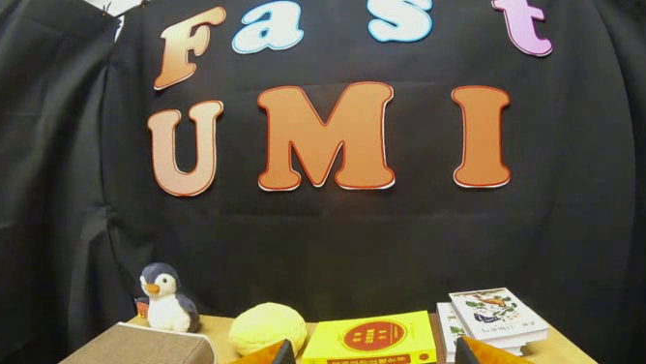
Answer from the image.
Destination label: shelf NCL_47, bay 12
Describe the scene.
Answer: A plush penguin, a round yellow object, a yellow book or box and a small stack of white illustrated items sit in a row in front of a black cloth. Large colourful cut-out letters on the cloth spell "Fast UMI". Parts of an orange and dark gripper show at the bottom edge.
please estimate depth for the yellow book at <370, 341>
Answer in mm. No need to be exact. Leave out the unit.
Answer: 549
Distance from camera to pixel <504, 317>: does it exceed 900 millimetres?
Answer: No.
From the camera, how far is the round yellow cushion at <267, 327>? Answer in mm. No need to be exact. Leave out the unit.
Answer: 559
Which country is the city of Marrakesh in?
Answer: Marrakesh is in Morocco.
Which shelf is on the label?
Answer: Shelf NCL_47
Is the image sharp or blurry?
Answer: The image is a little soft, but the main objects and large letters are clear enough to make out.
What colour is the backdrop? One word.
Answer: Black
